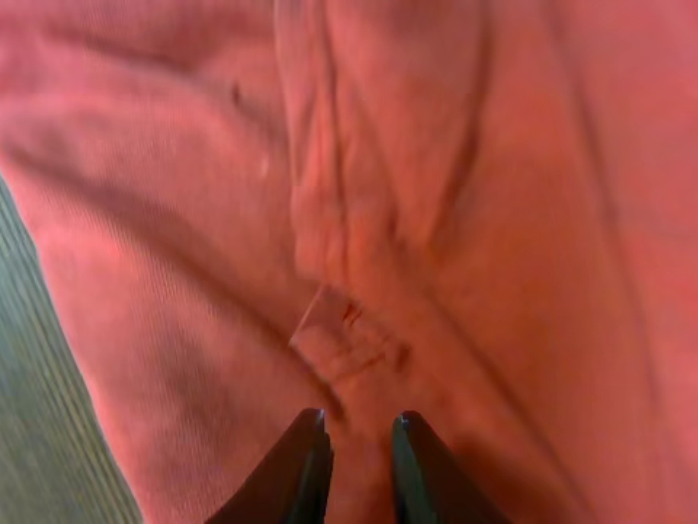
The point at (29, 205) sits 12.6 cm from the camera.
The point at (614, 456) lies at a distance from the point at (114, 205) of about 15.4 cm.
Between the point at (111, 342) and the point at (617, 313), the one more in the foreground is the point at (111, 342).
